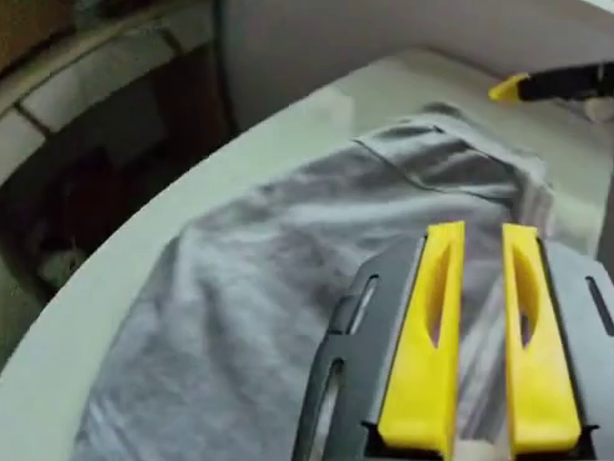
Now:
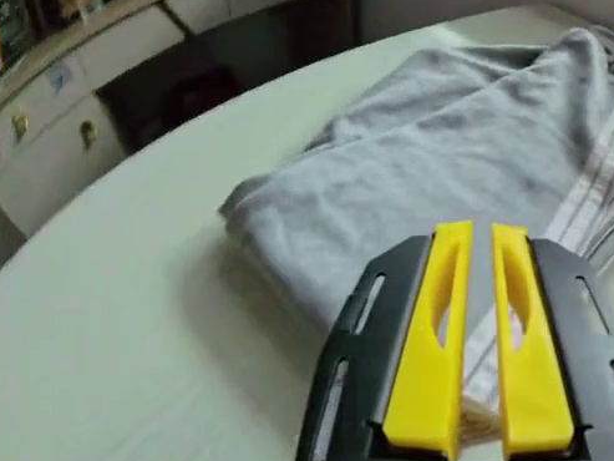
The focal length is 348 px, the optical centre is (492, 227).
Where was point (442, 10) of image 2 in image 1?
[312, 67]
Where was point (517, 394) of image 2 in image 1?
moved
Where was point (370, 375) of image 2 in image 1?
on the gripper
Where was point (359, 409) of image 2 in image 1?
on the gripper
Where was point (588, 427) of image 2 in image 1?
on the gripper
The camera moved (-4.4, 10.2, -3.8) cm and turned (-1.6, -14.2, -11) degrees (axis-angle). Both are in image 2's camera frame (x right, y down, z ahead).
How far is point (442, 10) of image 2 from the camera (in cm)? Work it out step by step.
In image 1: (312, 67)
Lens distortion: too large to triangulate
Depth by eye: about 86.2 cm
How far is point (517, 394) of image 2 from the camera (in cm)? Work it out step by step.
In image 1: it moved, so can't triangulate
Depth by eye: about 6.8 cm
